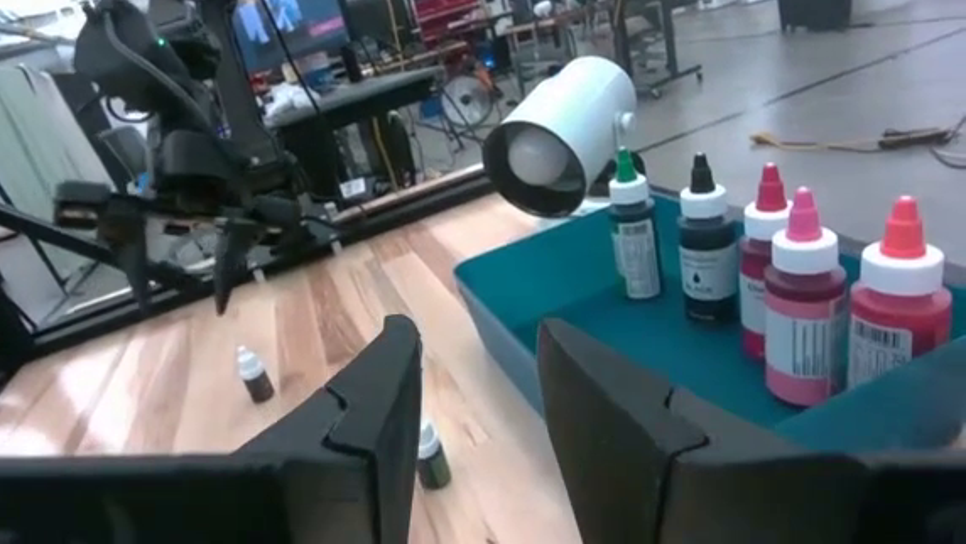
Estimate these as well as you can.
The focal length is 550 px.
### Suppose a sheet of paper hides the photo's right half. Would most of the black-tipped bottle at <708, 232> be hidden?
yes

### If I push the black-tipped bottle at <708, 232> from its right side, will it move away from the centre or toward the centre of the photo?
toward the centre

